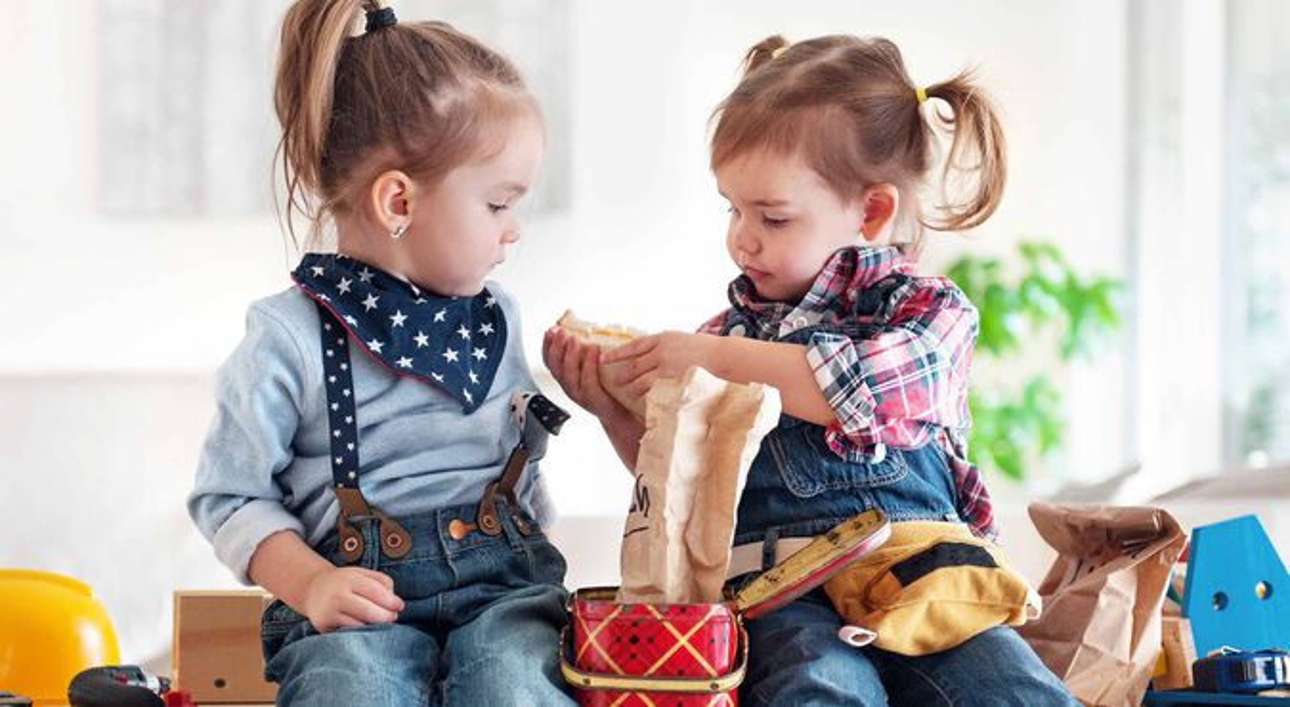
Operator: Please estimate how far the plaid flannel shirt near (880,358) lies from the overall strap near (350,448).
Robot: 0.37 m
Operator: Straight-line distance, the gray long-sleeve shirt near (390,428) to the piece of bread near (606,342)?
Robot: 0.19 m
